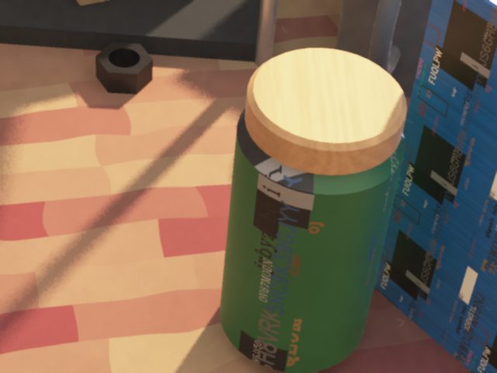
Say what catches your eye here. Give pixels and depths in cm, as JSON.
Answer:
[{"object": "nut", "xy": [123, 67], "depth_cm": 59.6}]

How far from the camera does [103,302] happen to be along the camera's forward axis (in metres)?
0.500

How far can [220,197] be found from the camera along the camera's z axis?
552mm

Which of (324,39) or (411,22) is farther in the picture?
(324,39)

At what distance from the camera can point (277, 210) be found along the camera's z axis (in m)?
0.415

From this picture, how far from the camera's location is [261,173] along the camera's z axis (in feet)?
1.345

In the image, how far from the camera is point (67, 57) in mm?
621

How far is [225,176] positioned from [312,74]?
0.151m

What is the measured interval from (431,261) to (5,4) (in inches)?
11.35

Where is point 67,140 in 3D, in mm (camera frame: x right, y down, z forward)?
(-89, -23, 573)

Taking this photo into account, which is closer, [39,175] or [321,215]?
[321,215]

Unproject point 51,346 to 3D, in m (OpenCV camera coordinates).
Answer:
(-0.081, 0.066, 0.480)

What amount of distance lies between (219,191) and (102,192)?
0.055m

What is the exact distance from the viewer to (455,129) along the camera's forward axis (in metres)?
0.433

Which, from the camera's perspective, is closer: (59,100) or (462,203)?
(462,203)

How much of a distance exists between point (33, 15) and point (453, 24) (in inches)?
11.31

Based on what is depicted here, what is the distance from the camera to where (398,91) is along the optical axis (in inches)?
16.42

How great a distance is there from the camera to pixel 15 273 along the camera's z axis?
0.508 metres
